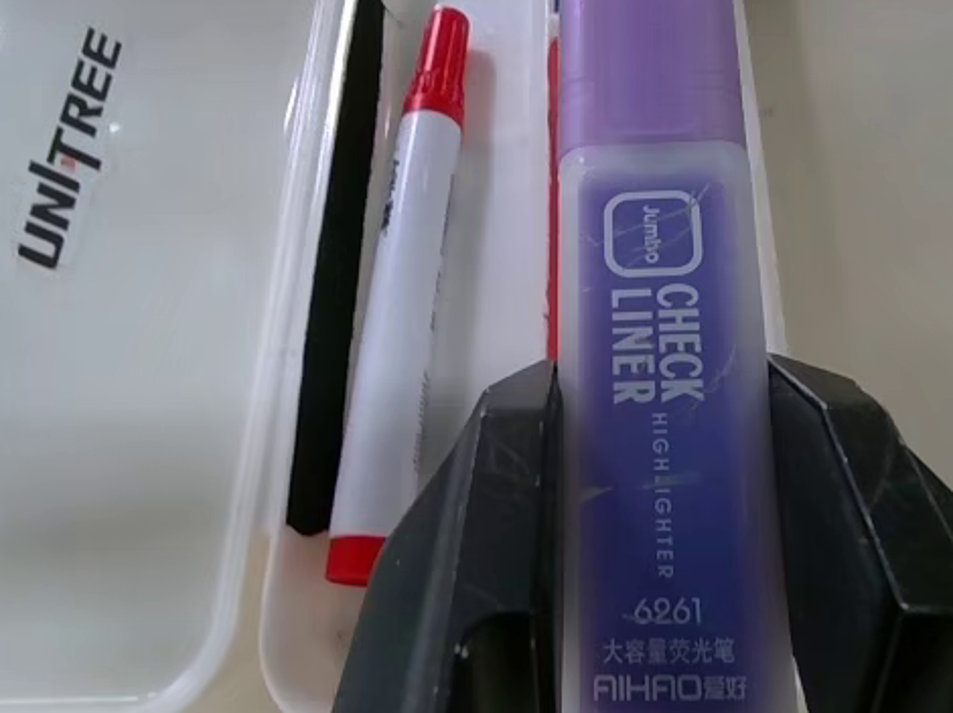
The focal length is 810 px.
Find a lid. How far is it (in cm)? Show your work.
Position in the image: (645, 9)
Edges: (562, 51), (737, 41)
Apparent size = √((737 - 562)² + (51 - 41)²) = 175 px
Real size ≈ 2.3 cm
Distance = focal length × real size / apparent size = 810 × 2.3 / 175 = 10.6 cm
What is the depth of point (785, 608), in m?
0.08
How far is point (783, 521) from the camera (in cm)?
8.3
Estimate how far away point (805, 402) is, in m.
0.08
